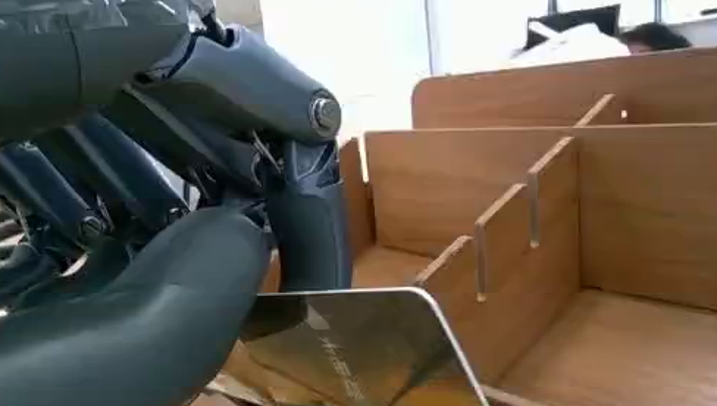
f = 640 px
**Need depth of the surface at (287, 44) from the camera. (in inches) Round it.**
Around 20 in.

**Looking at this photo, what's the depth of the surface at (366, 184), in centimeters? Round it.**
27 cm.

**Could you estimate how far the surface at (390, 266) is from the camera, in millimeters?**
Estimated at 253 mm.

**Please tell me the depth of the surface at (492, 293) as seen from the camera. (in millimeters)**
175 mm or so.

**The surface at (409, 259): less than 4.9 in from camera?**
No

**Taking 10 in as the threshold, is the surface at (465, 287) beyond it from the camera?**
No

